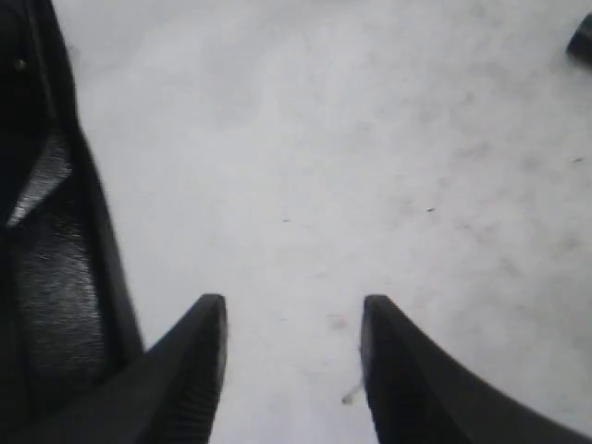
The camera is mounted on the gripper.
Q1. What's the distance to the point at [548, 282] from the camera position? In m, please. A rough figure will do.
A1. Maybe 0.21 m.

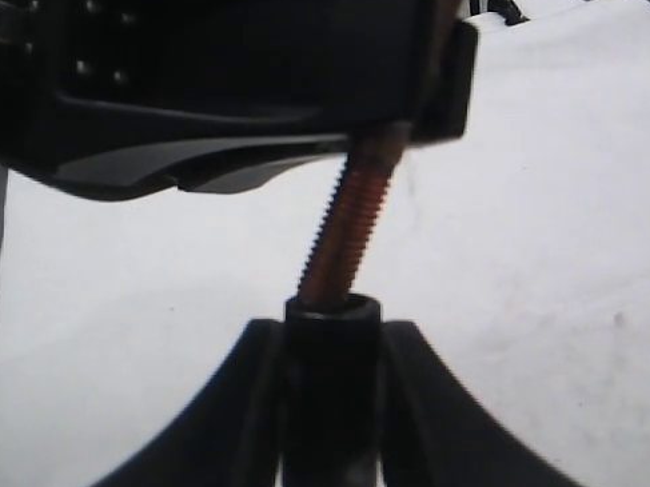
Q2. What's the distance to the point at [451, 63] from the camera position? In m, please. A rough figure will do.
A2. Maybe 0.11 m.

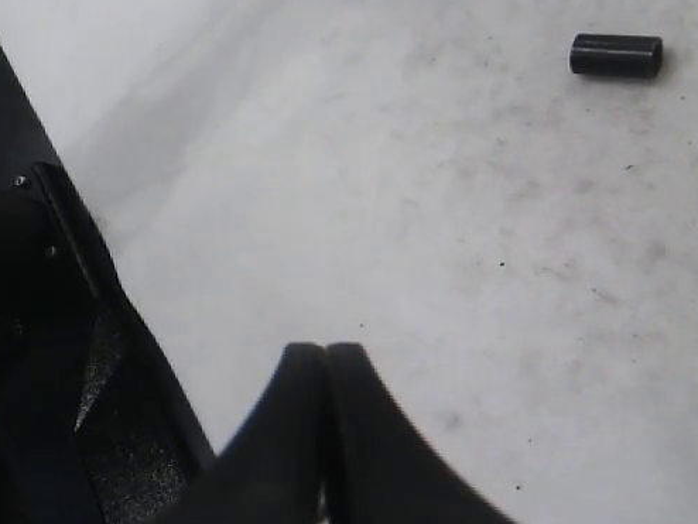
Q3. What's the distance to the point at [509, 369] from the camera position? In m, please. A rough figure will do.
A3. Maybe 0.32 m.

